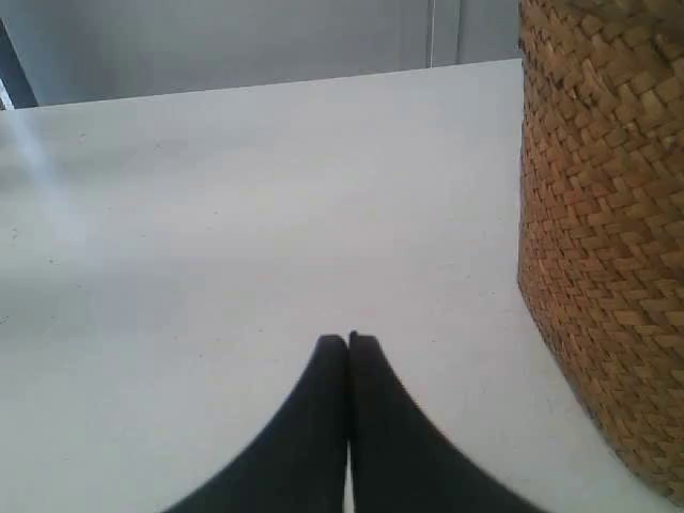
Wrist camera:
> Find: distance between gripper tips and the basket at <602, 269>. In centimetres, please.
13.0 cm
